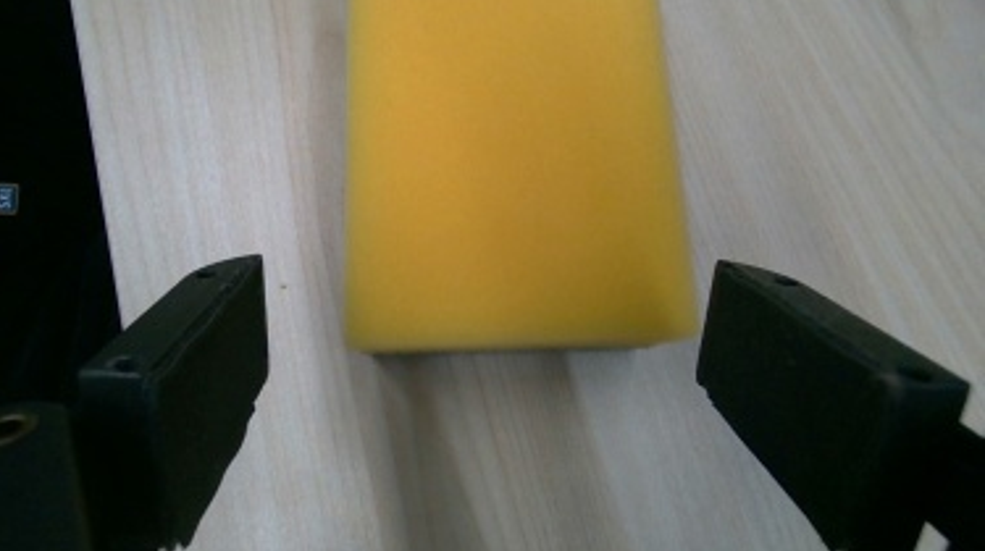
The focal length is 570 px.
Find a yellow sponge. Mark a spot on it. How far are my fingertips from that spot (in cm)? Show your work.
Where the fingertips would meet: at (472, 276), depth ≈ 11.2 cm
Yellow sponge: at (518, 234), depth ≈ 11.4 cm
Ahead = object depth - fingertip depth = 11.4 - 11.2 = 0.2 cm
Right of the fingertips ≈ 0.9 cm
Down from the fingertips ≈ -0.8 cm
Total distance = sqrt(ahead^2 + right^2 + down^2) = sqrt(0.2^2 + 0.9^2 + (-0.8)^2) = 1.2 cm
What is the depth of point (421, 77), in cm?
12.1
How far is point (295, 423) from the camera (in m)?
0.140
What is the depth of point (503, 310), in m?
0.111
